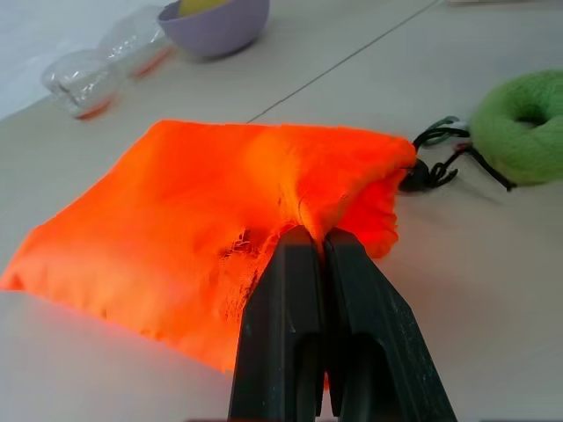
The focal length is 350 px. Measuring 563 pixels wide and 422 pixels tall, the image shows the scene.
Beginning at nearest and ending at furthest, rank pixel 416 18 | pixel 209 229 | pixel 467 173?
pixel 209 229 → pixel 467 173 → pixel 416 18

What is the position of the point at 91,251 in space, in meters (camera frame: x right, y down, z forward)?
(-0.090, 0.019, 0.163)

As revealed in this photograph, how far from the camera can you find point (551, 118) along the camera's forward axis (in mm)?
168

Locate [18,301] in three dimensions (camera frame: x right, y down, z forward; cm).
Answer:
(-16.2, 5.5, 21.1)

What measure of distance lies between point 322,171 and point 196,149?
107mm

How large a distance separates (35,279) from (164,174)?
3.25 inches

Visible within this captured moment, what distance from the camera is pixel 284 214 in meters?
0.117

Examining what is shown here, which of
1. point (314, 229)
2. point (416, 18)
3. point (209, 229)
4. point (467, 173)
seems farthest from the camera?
point (416, 18)

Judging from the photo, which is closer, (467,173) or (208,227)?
(208,227)

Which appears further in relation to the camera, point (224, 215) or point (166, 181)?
point (166, 181)

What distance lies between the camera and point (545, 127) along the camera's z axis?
0.515 ft

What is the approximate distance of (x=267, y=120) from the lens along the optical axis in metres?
0.272

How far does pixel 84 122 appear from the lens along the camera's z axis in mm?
409

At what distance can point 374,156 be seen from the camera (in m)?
0.132

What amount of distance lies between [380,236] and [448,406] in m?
0.085

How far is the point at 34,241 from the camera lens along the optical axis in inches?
7.16

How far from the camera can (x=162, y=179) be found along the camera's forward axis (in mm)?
182

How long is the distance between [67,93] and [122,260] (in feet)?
1.078

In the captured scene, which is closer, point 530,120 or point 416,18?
point 530,120

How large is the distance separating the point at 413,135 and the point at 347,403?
176mm

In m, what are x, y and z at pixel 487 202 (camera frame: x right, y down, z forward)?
(0.096, -0.004, 0.159)

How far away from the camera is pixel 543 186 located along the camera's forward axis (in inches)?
6.18

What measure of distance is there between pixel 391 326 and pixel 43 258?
0.586ft
